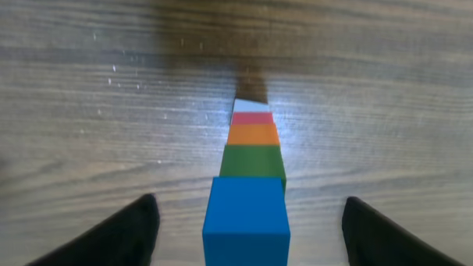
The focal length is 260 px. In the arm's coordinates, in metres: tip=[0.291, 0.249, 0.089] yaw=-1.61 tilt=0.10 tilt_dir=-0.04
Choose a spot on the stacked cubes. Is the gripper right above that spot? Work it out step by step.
Stacked cubes: pixel (250, 167)
Spot straight below the gripper: (249, 209)
Error right in the picture ≈ -0.001 m
Error up in the picture ≈ 0.013 m
Picture right, in the arm's axes = (cos(yaw), sin(yaw)) = (cos(-1.61), sin(-1.61)) = (-0.039, -0.999)
Picture up, in the arm's axes = (-sin(yaw), cos(yaw)) = (0.999, -0.039)
Move = error right × picture right + error up × picture up = -0.001 × (-0.039, -0.999) + 0.013 × (0.999, -0.039) = (0.013, 0.000) m
Target = tip + move = (0.291, 0.249) + (0.013, 0.000) = (0.304, 0.249) m
Length of the move = √(0.013² + 0.000²) = 0.013 m
Lined up (within 0.02 m)? 0.013 < 0.02, so yes
